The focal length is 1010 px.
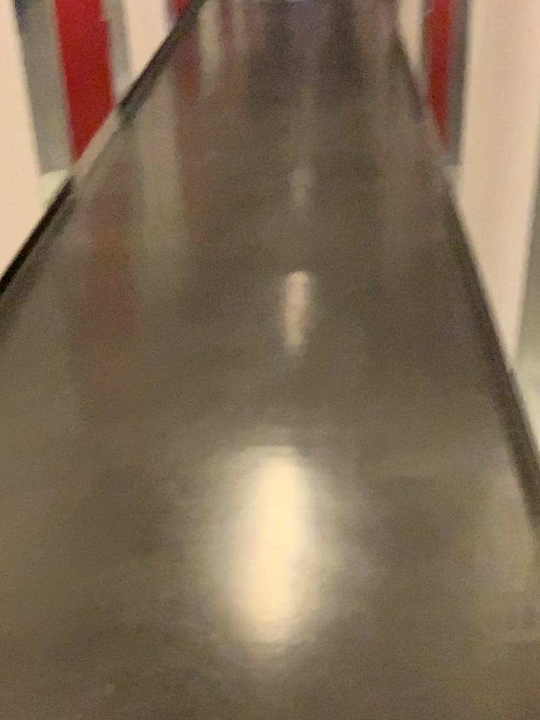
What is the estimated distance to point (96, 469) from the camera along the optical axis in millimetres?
2407

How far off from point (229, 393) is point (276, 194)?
1.66 metres

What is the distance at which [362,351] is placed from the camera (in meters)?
2.93

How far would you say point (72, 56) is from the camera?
475 cm

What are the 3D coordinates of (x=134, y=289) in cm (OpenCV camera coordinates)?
(-45, -23, 336)

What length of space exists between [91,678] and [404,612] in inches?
23.7

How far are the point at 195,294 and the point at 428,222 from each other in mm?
1015

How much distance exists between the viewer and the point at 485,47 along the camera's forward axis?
262 cm

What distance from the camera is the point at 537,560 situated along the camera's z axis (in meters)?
2.02

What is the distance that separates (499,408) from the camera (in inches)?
102

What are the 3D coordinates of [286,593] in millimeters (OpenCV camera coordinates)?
(32, 463, 1989)

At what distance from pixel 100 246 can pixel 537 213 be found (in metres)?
2.05

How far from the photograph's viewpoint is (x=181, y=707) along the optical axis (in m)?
1.73

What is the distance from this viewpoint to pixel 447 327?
10.0 ft

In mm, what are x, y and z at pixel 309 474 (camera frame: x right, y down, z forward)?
(94, 270, 2371)

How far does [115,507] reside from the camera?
89.2 inches
